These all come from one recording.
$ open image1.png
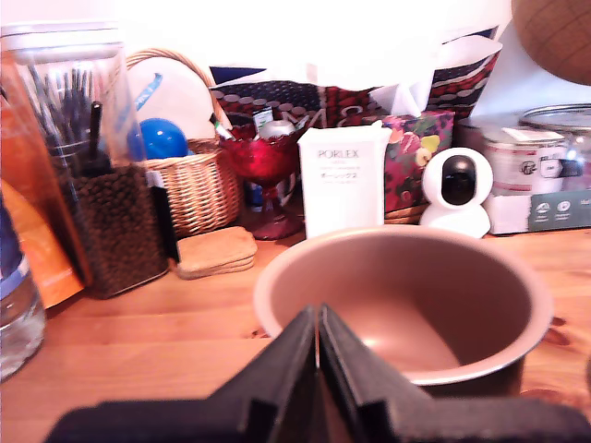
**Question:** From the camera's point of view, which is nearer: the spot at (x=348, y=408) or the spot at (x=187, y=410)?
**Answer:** The spot at (x=187, y=410).

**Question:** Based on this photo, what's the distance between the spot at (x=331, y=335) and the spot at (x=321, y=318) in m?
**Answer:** About 0.012 m.

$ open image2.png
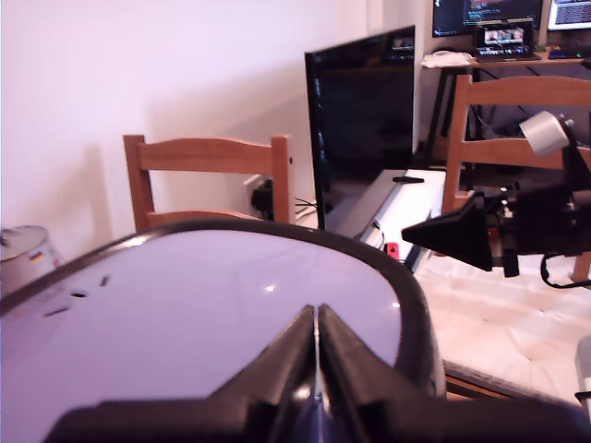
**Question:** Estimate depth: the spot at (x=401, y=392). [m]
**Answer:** About 0.080 m.

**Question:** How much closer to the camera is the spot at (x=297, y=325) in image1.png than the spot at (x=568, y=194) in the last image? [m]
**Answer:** 0.241 m.

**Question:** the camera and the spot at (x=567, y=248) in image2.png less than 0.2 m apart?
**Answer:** Nope.

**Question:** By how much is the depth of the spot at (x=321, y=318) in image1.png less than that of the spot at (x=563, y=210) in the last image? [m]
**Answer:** 0.239 m.

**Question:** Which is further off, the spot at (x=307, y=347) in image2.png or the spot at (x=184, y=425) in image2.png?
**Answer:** The spot at (x=307, y=347) in image2.png.

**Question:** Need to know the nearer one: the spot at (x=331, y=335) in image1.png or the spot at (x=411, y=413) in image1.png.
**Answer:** The spot at (x=411, y=413) in image1.png.

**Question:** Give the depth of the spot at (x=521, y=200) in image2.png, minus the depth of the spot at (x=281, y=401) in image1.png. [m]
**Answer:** 0.292 m.

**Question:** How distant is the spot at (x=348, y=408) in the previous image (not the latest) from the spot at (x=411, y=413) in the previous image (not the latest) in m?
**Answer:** About 0.030 m.

